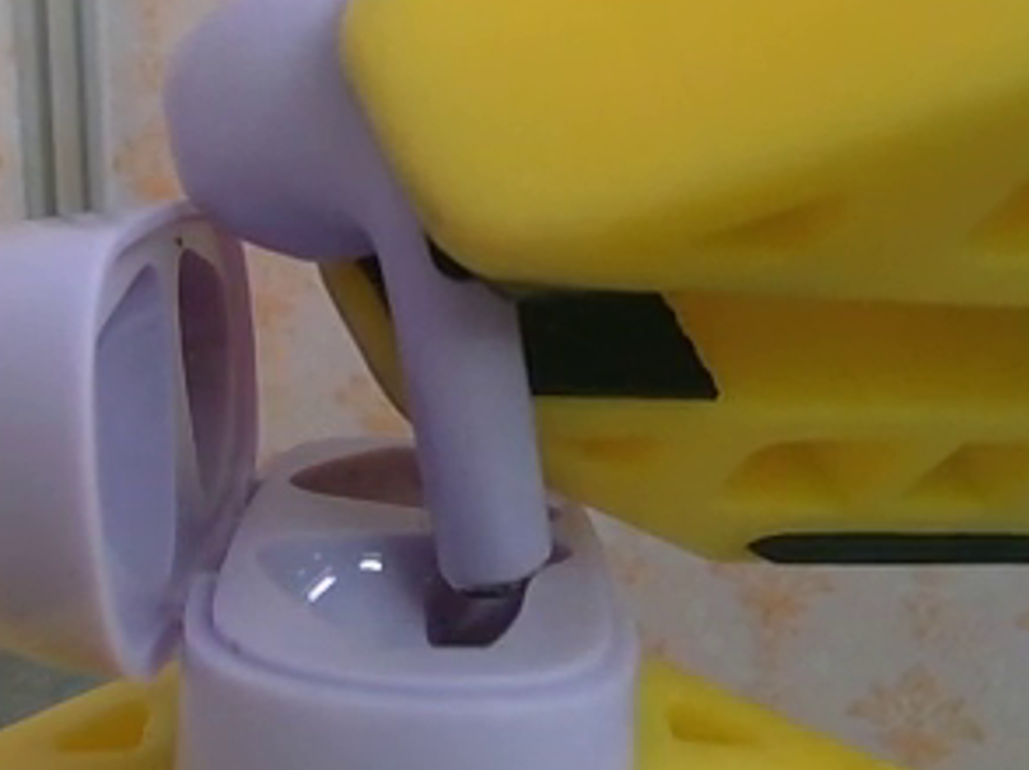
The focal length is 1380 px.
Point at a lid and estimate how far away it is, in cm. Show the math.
Position in the image: (57, 376)
Edges: (52, 222), (52, 659)
Size in the image = 659 - 222 = 437 px
Actual size ≈ 2.3 cm
Distance from the camera = focal length × actual size / size in the image = 1380 × 2.3 / 437 = 7.3 cm
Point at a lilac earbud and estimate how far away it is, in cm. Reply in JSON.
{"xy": [274, 148], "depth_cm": 6.7}
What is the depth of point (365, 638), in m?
0.063
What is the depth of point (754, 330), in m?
0.075
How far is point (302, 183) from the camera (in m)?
0.068
